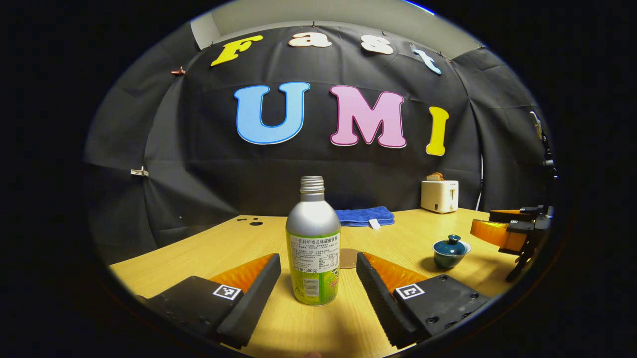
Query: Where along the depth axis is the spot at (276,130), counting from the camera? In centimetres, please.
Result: Estimated at 56.9 cm.
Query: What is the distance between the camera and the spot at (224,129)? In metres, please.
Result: The spot at (224,129) sits about 0.550 m away.
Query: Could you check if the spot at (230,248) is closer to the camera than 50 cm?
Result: Yes.
